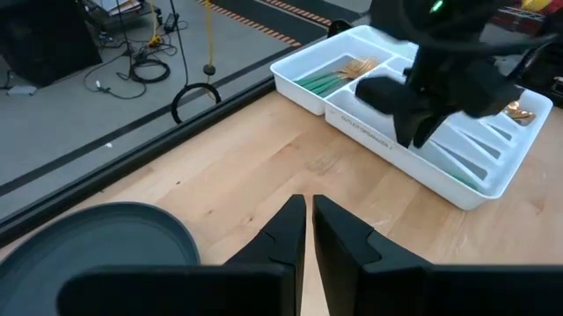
The camera is separated from the surface at (227, 224) by 34 cm.
The surface at (252, 135) and the surface at (177, 116) sit about 124 cm from each other.
For the surface at (221, 90) versus the surface at (38, 173), closer to the camera is the surface at (38, 173).
The surface at (177, 116) lies at roughly 155 cm from the camera.
The range from the camera to the surface at (332, 195) is 38 cm.
